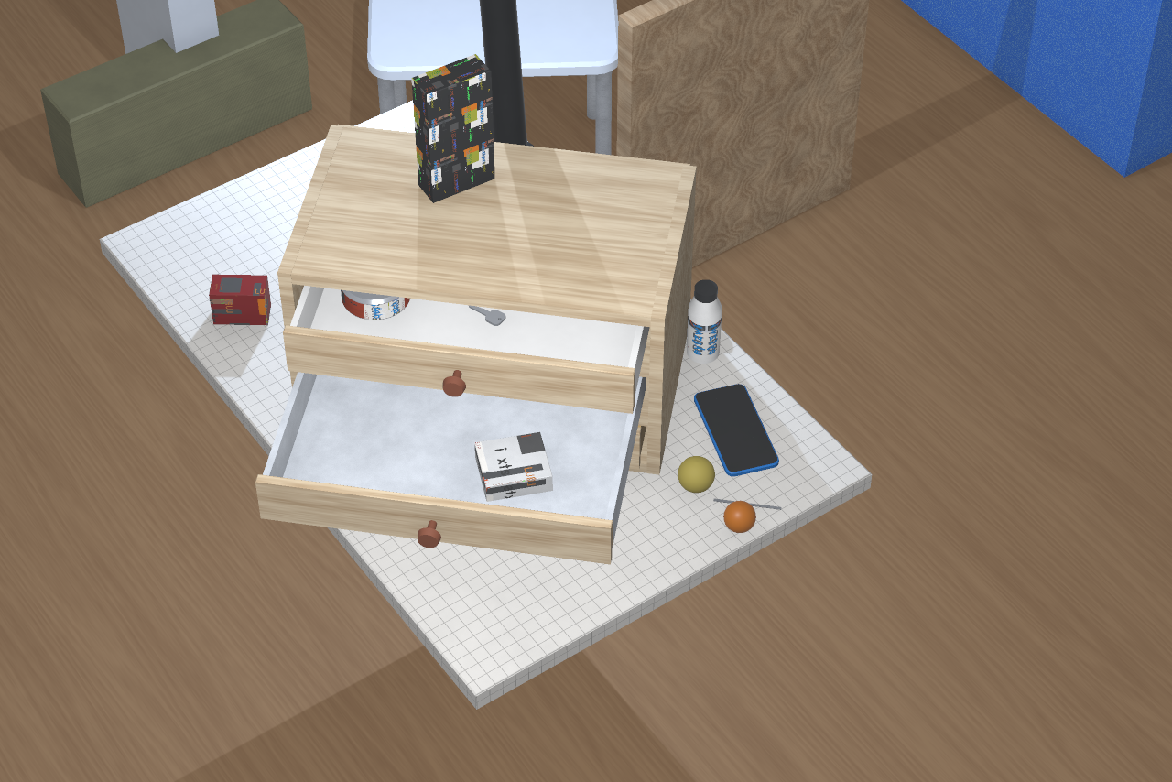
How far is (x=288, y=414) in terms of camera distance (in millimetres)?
2964

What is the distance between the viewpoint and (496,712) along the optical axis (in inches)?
154.35

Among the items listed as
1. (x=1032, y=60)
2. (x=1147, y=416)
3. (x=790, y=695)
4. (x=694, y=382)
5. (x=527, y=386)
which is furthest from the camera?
(x=1032, y=60)

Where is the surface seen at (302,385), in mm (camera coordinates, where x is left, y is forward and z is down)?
(343, 3011, -7)

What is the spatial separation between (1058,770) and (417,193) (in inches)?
58.36

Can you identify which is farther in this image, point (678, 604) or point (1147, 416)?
point (1147, 416)

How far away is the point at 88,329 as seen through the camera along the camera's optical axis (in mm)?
4497

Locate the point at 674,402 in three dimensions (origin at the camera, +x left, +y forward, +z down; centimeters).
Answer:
(-11.4, 319.5, 1.5)

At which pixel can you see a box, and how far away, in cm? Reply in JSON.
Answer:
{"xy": [453, 127], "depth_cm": 297.6}

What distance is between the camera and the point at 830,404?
4.37m

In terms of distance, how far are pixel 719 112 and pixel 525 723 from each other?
115.6cm

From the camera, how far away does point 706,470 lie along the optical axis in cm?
306.1

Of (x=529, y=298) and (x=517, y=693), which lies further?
(x=517, y=693)

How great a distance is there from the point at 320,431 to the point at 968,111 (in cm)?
225.7

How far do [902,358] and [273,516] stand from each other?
180.2cm

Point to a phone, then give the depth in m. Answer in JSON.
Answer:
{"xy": [736, 429], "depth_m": 3.151}

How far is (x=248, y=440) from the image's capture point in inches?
169.77

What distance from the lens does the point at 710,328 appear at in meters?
3.19

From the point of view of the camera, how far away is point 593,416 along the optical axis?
3035 millimetres
